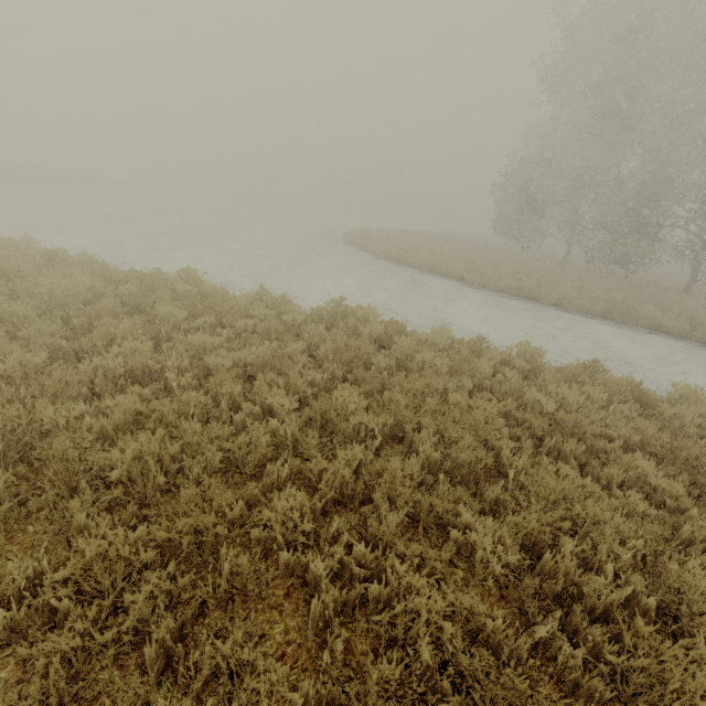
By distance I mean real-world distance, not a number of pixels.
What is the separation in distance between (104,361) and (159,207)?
28.3m

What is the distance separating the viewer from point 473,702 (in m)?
2.35

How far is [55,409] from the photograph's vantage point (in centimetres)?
425

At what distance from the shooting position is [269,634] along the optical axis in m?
2.69

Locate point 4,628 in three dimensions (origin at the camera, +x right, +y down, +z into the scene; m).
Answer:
(-2.31, 1.83, 2.35)

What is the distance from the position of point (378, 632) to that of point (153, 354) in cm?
496

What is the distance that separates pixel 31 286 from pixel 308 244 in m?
15.2

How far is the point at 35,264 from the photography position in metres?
8.86

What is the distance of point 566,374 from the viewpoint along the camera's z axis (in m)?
7.21

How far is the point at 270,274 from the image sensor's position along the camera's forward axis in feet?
45.3

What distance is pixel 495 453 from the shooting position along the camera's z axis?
4914mm

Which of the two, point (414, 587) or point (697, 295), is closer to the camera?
point (414, 587)

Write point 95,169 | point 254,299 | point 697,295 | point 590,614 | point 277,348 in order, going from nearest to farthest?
1. point 590,614
2. point 277,348
3. point 254,299
4. point 697,295
5. point 95,169

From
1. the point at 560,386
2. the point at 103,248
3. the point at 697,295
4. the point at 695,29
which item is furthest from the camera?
the point at 697,295

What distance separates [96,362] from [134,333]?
949mm

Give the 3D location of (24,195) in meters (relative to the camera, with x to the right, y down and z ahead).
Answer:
(-21.60, -10.35, 23.23)

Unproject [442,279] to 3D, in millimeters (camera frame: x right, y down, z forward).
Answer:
(4258, -3474, 16719)

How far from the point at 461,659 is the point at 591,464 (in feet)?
12.4

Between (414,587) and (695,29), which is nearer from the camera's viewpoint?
(414,587)

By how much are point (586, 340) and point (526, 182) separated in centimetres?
1472

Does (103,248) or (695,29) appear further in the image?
(695,29)

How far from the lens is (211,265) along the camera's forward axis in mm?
13789

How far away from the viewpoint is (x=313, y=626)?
267 cm
